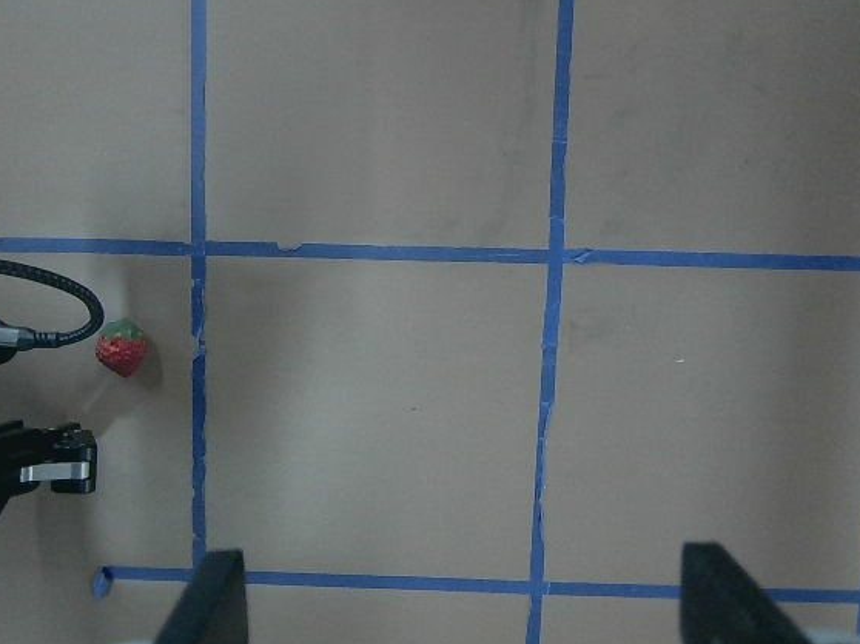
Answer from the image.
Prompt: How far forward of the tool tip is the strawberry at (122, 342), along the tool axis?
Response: 0.307m from the fingertips.

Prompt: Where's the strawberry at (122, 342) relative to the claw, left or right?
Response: Left.

